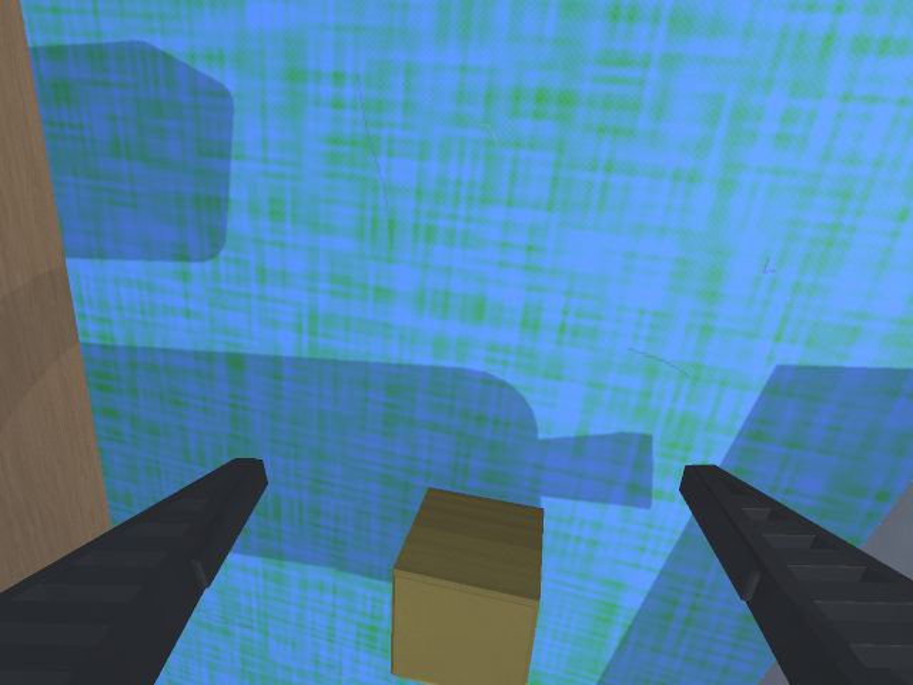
How much do I need to move up or down, in my own frame, to center the gripper on the cube? Give it in mm. Answer in JSON. Count down as positive.
Answer:
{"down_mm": 21}
How far left/right must the TCP travel to sit in line with point [602, 37]? Give it in mm. Answer in JSON. Count left as positive.
Answer:
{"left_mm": -25}
Teleop check: in the wrist view, should I jog up or down to line up with point [311, 487], and how far? Give it in mm. Answer in JSON. Positive means down.
Answer:
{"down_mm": 31}
